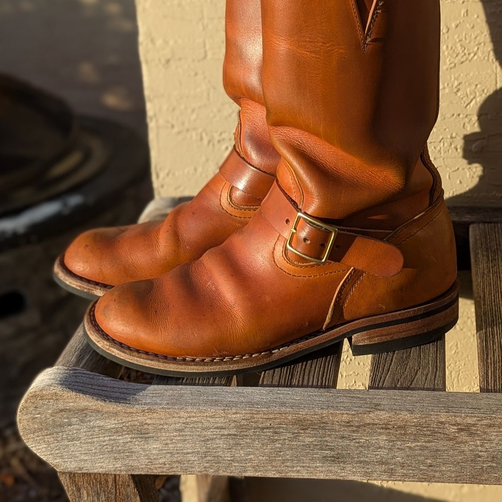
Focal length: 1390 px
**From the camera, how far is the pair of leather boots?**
41.3 in

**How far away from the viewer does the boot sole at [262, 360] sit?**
42.1 in

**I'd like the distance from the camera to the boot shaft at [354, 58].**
39.9 in

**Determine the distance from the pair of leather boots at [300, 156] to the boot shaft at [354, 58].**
3.5 in

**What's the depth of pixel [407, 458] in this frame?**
39.5 in

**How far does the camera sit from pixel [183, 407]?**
40.1 in

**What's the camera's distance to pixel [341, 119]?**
40.5 in

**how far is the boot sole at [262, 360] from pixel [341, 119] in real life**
7.7 in

